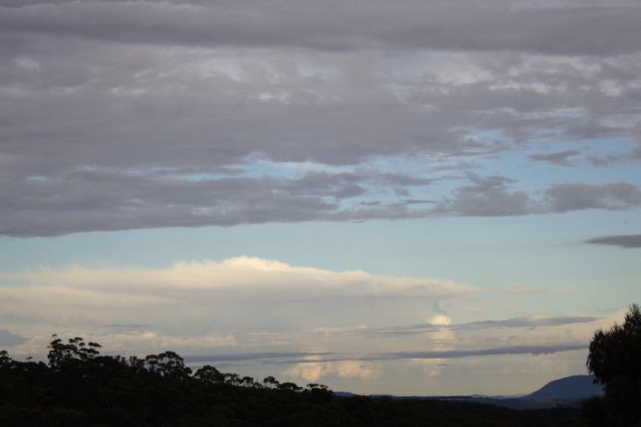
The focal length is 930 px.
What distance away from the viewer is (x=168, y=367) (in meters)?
68.7

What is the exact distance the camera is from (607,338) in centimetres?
2844

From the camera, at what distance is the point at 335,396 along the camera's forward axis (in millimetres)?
55909

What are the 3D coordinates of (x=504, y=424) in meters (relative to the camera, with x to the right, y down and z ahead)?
(10.63, 12.22, 54.27)

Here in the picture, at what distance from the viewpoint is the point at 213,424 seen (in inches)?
1620

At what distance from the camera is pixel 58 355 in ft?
197

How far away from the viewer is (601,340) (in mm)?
28559

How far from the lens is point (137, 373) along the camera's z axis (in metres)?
61.1

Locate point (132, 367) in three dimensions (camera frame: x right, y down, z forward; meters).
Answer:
(-12.97, 10.66, 63.85)

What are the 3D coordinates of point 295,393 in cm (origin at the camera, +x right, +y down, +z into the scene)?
(-156, 1106, 5700)

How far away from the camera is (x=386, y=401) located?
5607cm

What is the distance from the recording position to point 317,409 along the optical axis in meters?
46.6
